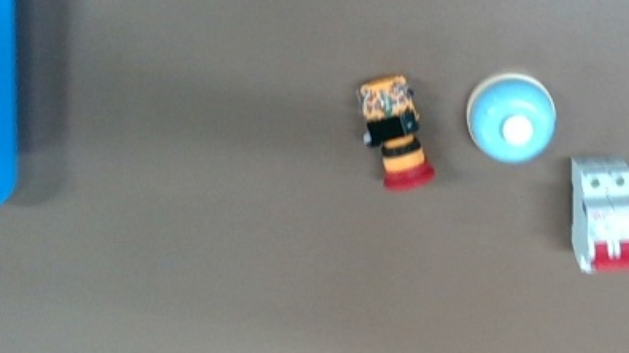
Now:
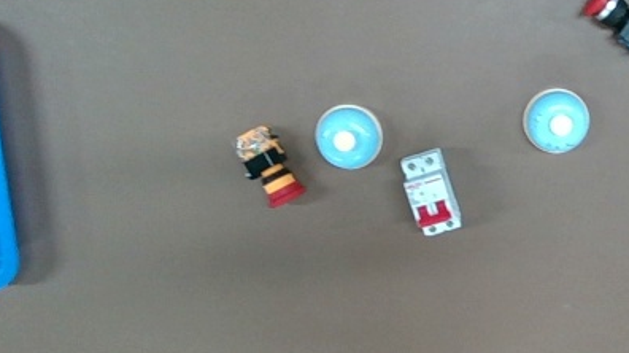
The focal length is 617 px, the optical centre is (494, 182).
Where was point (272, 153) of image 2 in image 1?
[408, 119]
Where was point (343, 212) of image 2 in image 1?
[471, 207]
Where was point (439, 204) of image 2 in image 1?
[624, 245]
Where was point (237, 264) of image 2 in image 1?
[314, 241]
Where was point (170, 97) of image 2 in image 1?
[276, 3]
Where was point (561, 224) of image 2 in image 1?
out of view
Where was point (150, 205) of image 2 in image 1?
[213, 142]
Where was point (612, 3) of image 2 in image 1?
out of view
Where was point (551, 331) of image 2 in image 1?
out of view
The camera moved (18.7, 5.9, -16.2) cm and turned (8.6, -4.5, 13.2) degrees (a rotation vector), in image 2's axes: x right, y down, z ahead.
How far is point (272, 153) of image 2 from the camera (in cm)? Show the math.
Same point in image 1: (408, 119)
Lens distortion: small
Without the rotation = (408, 119) rotated by (-8.6, 4.5, -13.2) degrees = (455, 227)
Parallax in x = 455 - 272 = 183 px
Pixels from centre = 455 - 494 = -39 px
Depth = (focal length * move right - pixels from centre * move ahead) / parallax = (617 * 18.7 - (-39) * (-16.2)) / 183 = (11537.9 - 631.8) / 183 = 10906.1 / 183 = 59.6 cm
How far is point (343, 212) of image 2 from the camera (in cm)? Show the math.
Same point in image 1: (471, 207)
Lens distortion: small
Without the rotation = (471, 207) rotated by (-8.6, 4.5, -13.2) degrees = (536, 299)
Parallax in x = 536 - 343 = 193 px
Pixels from centre = 536 - 494 = 42 px
Depth = (focal length * move right - pixels from centre * move ahead) / parallax = (617 * 18.7 - 42 * (-16.2)) / 193 = (11537.9 - (-680.4)) / 193 = 12218.3 / 193 = 63.3 cm
